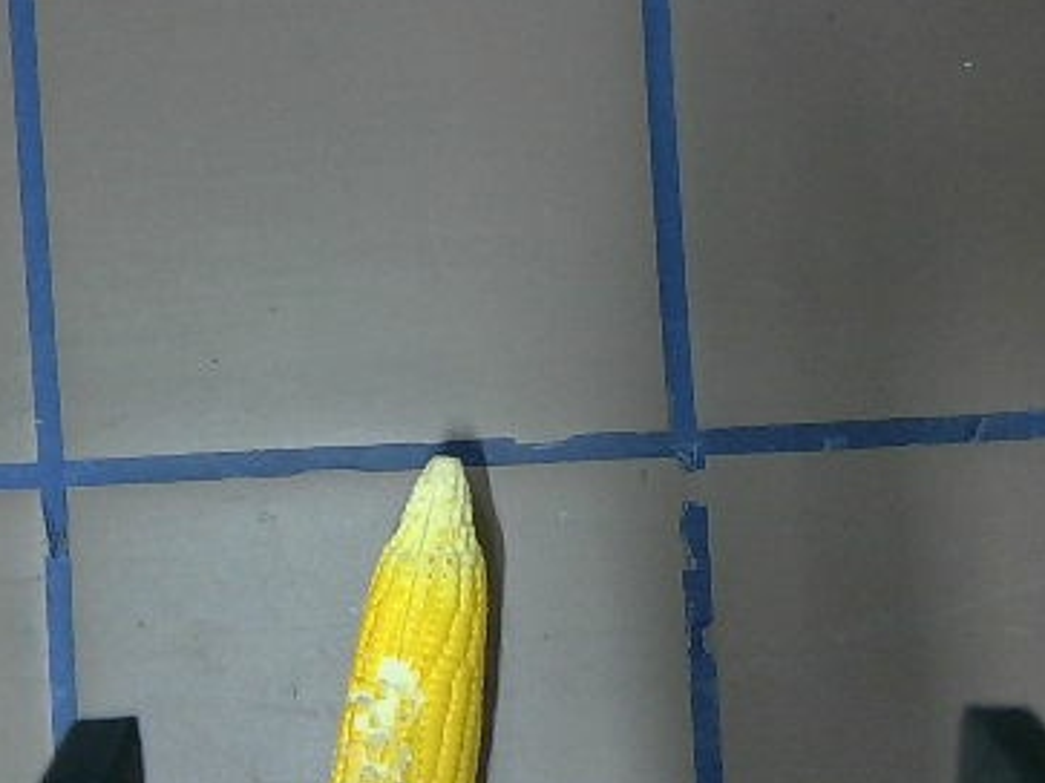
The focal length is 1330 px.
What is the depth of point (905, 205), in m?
0.481
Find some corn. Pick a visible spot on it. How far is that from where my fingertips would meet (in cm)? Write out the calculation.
Where the fingertips would meet: pixel (540, 744), depth ≈ 16.0 cm
Corn: pixel (407, 767), depth ≈ 45.2 cm
Forward = object depth − fingertip depth = 45.2 − 16.0 = 29.2 cm
Right of the fingertips ≈ -2.4 cm
Down from the fingertips ≈ 11.4 cm
Total distance = √(forward² + right² + down²) = √(29.2² + (-2.4)² + 11.4²) = 31.4 cm
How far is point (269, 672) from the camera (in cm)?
50.1
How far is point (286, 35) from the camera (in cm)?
50.1
